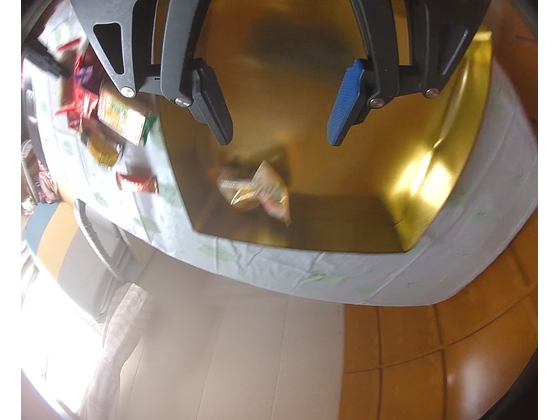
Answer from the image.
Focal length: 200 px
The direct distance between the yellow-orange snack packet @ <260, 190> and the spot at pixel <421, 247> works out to 29 cm.
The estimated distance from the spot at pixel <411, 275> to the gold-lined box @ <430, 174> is 26 cm.
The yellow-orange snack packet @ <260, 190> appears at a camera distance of 19 cm.
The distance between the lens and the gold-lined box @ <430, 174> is 18 cm.
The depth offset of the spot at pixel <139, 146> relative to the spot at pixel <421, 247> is -5 cm.
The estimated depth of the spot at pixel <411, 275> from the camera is 33 cm.
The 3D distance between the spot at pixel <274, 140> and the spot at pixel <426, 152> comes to 17 cm.
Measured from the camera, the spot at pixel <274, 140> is 20 cm away.
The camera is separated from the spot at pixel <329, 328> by 110 cm.
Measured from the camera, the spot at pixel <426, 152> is 18 cm away.
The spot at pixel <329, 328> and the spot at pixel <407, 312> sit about 64 cm from each other.
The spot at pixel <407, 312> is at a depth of 64 cm.
